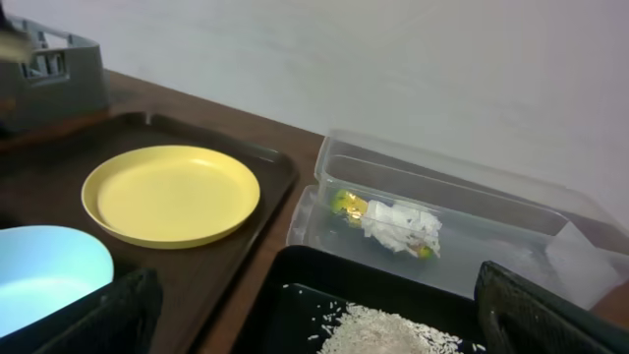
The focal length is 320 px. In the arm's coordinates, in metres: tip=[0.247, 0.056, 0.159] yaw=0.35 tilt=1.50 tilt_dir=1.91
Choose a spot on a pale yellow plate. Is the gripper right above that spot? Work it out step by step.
Pale yellow plate: pixel (171, 196)
Going straight down, the gripper lands: below the image
Gap right in the image ≈ -0.140 m
Gap up in the image ≈ 0.248 m
Image right, in the arm's axes = (cos(yaw), sin(yaw)) = (cos(0.35), sin(0.35)) = (0.939, 0.343)
Image up, in the arm's axes = (-sin(yaw), cos(yaw)) = (-0.343, 0.939)
Move = gap right · image right + gap up · image up = -0.140 · (0.939, 0.343) + 0.248 · (-0.343, 0.939) = (-0.217, 0.185) m
Goal = tip + move = (0.247, 0.056) + (-0.217, 0.185) = (0.030, 0.241) m
Length of the move = √((-0.217)² + 0.185²) = 0.285 m
Lined up (within 0.02 m)? 0.285 ≥ 0.02, so no
